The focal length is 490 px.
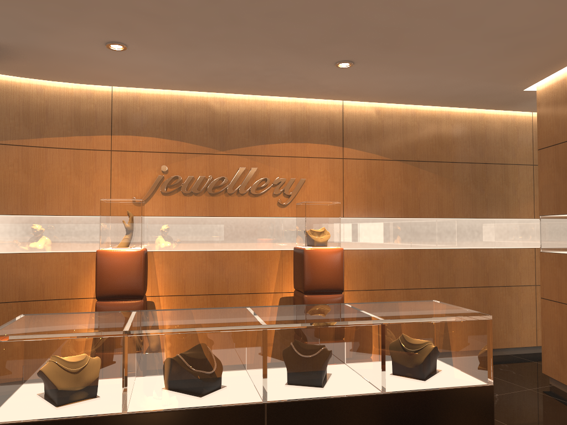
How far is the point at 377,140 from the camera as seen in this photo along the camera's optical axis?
249 inches

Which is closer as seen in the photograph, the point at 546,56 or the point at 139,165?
the point at 546,56

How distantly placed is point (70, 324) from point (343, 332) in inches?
52.9

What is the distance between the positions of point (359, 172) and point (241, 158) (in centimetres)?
151

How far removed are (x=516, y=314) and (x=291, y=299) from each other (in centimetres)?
316

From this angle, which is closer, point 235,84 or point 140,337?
point 140,337

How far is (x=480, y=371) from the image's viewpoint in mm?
2636

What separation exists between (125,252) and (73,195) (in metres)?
1.18

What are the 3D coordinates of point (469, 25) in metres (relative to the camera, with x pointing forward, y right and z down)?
(3.90, 1.48, -1.48)

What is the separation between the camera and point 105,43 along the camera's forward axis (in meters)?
4.27

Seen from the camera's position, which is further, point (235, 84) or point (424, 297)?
point (424, 297)

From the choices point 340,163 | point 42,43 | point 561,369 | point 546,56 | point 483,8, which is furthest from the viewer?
point 340,163

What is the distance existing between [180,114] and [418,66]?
8.94ft

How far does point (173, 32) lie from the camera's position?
404cm

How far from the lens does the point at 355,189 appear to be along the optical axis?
6.22 m

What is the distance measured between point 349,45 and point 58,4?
2.32m

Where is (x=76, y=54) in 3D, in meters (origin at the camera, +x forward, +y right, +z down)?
(4.53, -1.91, -1.46)

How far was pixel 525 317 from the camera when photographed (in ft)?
22.0

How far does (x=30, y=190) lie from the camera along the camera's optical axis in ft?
17.4

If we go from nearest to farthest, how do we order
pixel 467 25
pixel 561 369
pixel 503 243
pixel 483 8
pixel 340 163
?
1. pixel 483 8
2. pixel 467 25
3. pixel 561 369
4. pixel 340 163
5. pixel 503 243

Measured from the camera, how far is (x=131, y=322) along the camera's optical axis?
2442mm

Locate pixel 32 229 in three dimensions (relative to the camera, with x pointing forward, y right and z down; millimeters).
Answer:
(5296, -2703, 188)

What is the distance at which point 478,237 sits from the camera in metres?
6.59
